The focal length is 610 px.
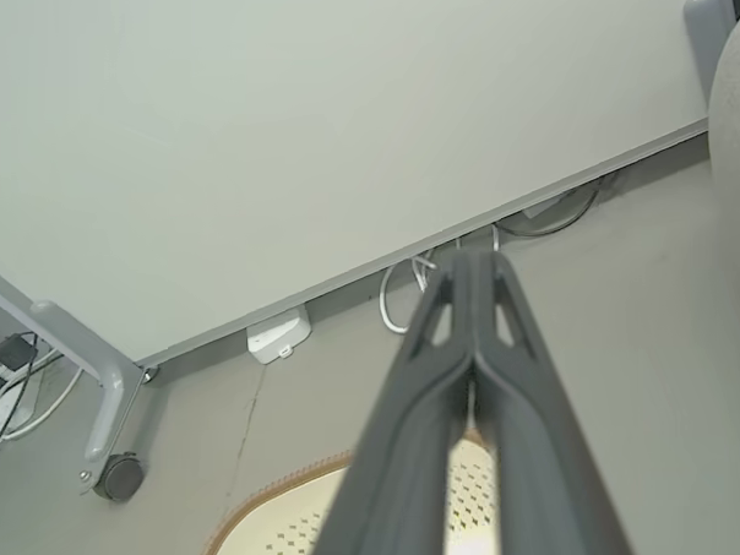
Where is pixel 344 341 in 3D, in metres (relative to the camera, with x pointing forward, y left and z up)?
(0.899, 0.035, -0.092)

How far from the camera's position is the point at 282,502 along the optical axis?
563 millimetres

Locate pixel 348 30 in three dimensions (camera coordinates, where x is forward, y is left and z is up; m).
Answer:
(0.635, 0.024, 0.264)

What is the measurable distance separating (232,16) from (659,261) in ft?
1.814

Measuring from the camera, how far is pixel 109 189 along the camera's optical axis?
2.590ft

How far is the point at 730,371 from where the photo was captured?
543mm

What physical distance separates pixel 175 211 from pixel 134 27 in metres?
0.235

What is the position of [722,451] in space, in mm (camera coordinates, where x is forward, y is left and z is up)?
(504, -316, -160)

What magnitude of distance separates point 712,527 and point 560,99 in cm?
47.3

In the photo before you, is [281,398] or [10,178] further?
[281,398]

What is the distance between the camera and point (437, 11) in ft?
2.016

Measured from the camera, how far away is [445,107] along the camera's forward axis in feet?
2.260

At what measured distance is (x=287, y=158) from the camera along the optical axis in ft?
2.450

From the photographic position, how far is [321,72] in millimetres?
669

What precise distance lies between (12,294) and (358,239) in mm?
486

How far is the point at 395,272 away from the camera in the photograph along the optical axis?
3.105 feet

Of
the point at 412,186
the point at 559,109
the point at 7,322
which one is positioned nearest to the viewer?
the point at 559,109

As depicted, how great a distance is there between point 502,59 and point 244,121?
1.002 ft

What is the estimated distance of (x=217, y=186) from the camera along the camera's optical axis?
2.558ft

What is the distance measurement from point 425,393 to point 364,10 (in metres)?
0.618

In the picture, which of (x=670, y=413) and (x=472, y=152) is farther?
(x=472, y=152)

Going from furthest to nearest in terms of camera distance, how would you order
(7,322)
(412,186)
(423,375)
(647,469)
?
(7,322) → (412,186) → (647,469) → (423,375)
